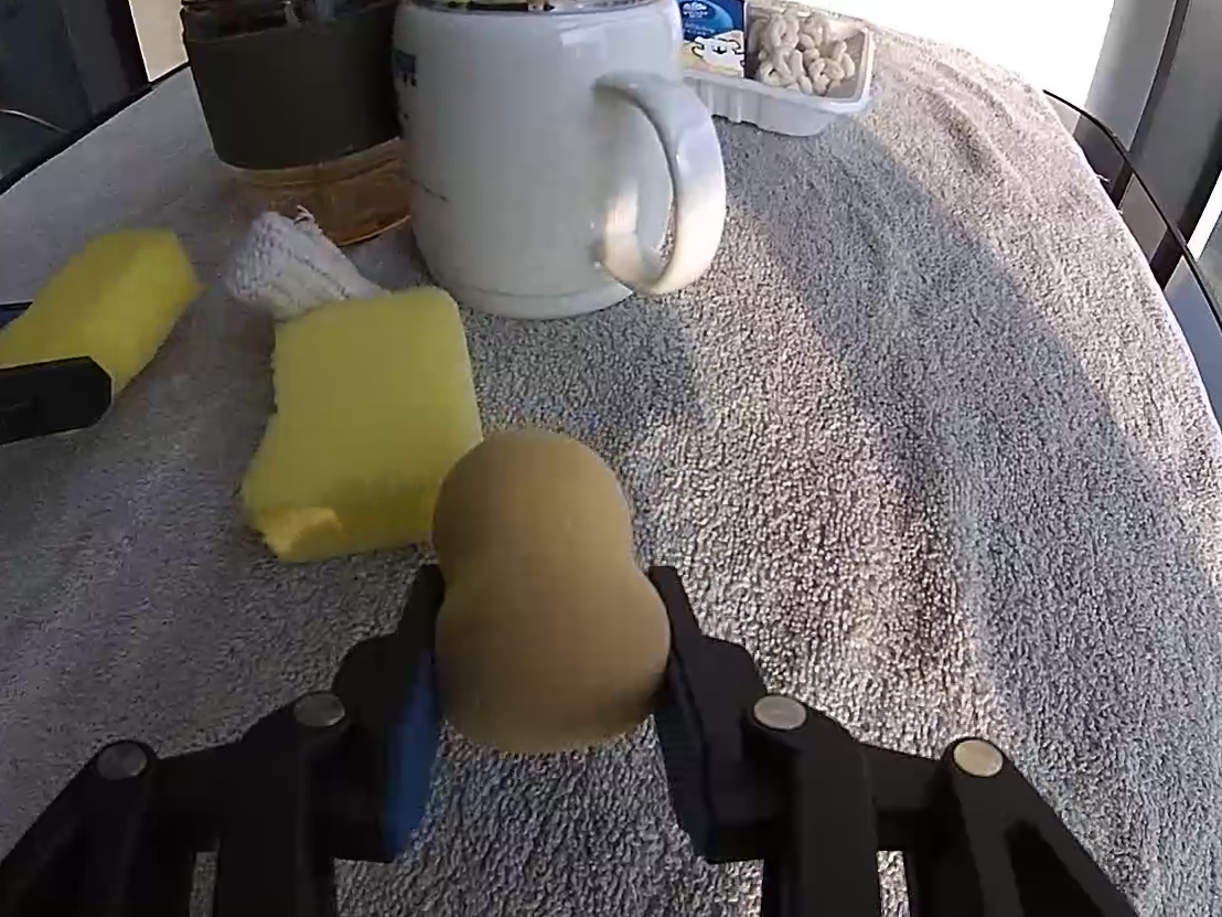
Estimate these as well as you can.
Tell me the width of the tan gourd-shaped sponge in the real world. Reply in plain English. My estimate is 1.2 inches.
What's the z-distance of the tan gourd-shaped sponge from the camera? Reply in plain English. Its depth is about 3.5 inches.
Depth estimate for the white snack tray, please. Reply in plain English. It's roughly 11.7 inches from the lens.
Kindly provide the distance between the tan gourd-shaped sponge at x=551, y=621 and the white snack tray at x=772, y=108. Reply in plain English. Approximately 11.7 inches.
